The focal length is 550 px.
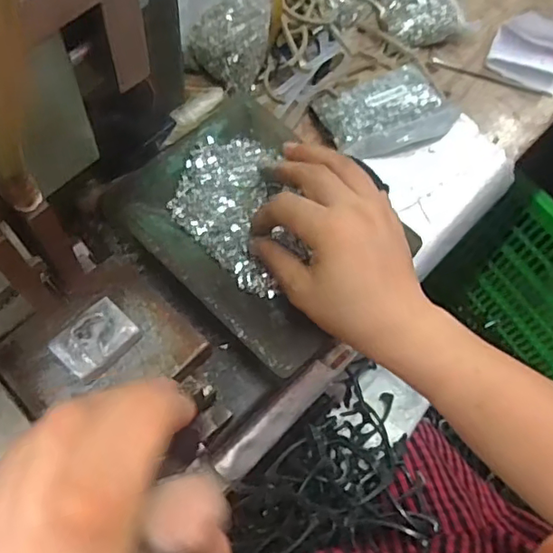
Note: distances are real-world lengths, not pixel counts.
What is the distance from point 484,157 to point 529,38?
0.646 feet

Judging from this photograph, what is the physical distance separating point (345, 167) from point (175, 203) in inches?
5.42

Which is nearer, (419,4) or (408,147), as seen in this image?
(408,147)

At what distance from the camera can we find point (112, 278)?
0.273 m

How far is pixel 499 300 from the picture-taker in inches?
68.73

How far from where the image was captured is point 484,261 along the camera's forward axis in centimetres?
173.3

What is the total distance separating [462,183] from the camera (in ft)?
1.930

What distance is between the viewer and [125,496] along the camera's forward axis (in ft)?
0.383

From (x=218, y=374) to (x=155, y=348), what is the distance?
0.156 meters

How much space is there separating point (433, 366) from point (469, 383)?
0.076 ft

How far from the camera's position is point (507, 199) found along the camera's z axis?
1.527 meters

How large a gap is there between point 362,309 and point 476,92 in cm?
42.4

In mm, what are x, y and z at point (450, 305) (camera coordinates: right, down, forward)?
(582, 104, 1932)

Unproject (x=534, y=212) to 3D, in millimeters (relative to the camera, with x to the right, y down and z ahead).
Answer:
(638, -155, 1464)

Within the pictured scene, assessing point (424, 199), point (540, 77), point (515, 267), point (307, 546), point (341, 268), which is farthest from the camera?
point (515, 267)

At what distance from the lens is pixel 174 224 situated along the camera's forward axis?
43.1 centimetres

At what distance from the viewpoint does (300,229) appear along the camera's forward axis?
35.4cm

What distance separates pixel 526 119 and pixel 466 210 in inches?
7.39

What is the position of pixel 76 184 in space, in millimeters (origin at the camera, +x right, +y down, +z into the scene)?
(-153, -70, 415)

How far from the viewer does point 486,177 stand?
59.7cm

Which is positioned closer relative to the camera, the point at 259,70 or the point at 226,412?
the point at 226,412

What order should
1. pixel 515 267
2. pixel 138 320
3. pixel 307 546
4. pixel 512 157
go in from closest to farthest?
pixel 138 320
pixel 307 546
pixel 512 157
pixel 515 267

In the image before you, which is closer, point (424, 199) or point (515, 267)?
point (424, 199)
